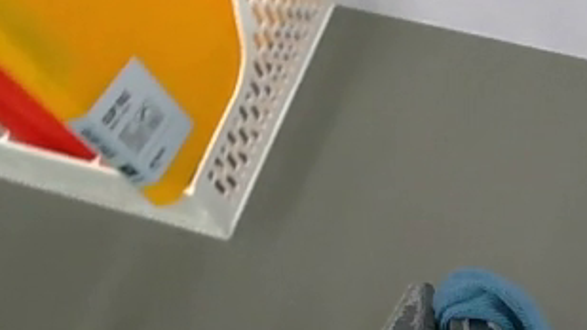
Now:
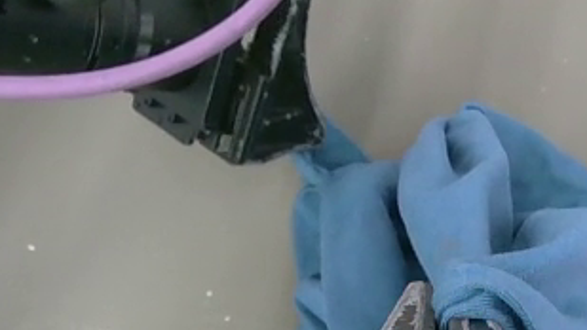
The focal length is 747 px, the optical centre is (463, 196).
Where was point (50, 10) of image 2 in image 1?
moved
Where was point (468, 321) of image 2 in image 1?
on the gripper
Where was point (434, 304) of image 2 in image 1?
on the gripper
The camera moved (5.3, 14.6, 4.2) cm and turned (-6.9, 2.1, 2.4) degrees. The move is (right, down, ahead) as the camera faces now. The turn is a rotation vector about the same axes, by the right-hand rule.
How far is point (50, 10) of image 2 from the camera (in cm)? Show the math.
Same point in image 1: it moved, so can't triangulate
Depth ≈ 27.8 cm
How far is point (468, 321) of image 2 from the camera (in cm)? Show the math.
Same point in image 1: it moves with the camera, so can't triangulate
Depth ≈ 11.9 cm
